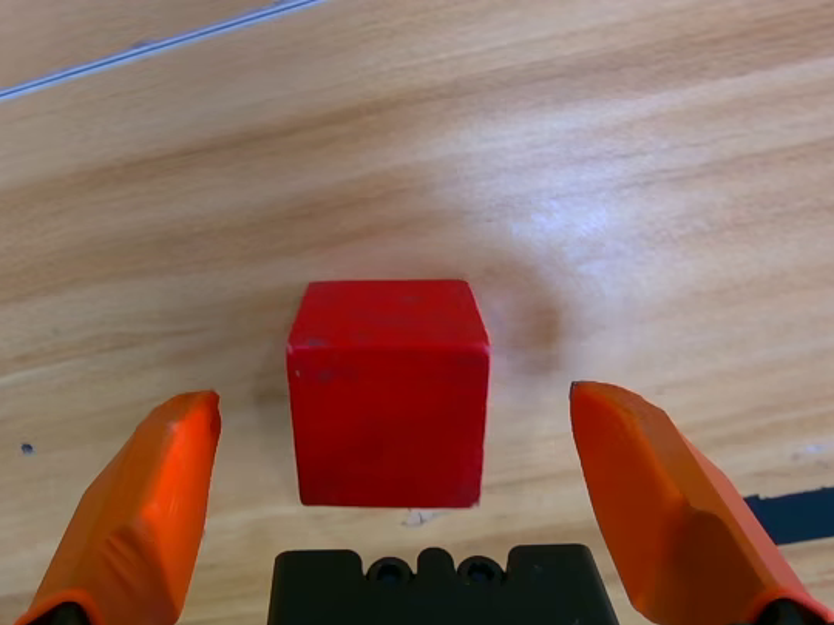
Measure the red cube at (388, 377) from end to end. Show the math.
Actual size ≈ 5.3 cm
Endpoints: (388, 281), (388, 506)
Size in pixels = 506 − 281 = 225 px
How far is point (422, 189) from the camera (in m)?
0.143
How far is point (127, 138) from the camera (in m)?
0.140
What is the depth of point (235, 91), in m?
0.135
